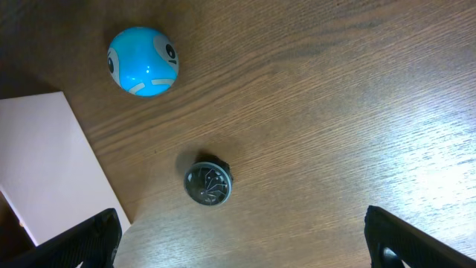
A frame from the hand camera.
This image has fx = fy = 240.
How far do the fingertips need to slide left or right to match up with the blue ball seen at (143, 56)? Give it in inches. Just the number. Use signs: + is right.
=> -3.0
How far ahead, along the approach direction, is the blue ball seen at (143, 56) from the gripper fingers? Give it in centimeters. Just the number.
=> 13.1
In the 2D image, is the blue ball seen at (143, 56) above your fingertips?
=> yes
